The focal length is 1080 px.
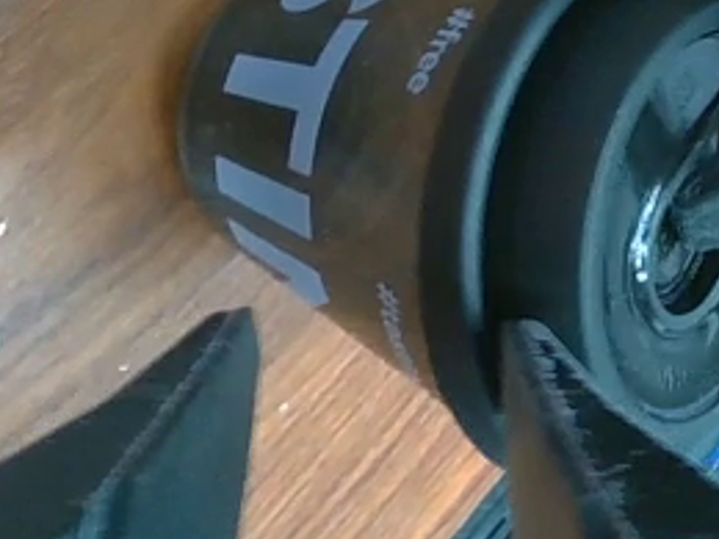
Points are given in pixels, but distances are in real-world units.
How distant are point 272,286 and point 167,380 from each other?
0.137m

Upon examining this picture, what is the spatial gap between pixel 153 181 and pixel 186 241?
1.7cm

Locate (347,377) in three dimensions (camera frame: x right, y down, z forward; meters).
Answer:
(-0.003, 0.027, 0.280)

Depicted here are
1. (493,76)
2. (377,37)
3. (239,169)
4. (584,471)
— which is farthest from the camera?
(239,169)

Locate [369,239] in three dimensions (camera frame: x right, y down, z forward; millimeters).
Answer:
(2, -5, 163)

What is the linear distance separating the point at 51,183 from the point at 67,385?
0.043 metres

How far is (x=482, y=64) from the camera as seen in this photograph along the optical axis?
14.6 cm

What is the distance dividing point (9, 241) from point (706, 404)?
0.128 m

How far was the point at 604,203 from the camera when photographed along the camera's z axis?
141mm

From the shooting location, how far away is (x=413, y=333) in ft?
0.521

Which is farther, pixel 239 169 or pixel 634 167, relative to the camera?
pixel 239 169

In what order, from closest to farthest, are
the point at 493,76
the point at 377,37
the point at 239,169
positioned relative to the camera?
1. the point at 493,76
2. the point at 377,37
3. the point at 239,169

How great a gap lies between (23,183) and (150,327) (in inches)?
1.77

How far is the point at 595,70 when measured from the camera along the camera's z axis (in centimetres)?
14.4

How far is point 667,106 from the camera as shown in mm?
150

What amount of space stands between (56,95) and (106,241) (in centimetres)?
3.2

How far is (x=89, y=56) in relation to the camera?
20.5 centimetres

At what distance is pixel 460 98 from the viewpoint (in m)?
0.147

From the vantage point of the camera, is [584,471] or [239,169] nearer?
[584,471]

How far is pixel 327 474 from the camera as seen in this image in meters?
0.286

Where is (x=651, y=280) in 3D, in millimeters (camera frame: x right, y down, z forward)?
(43, 2, 156)

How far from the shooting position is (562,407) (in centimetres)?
10.8

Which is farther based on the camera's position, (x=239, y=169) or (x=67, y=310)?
(x=67, y=310)
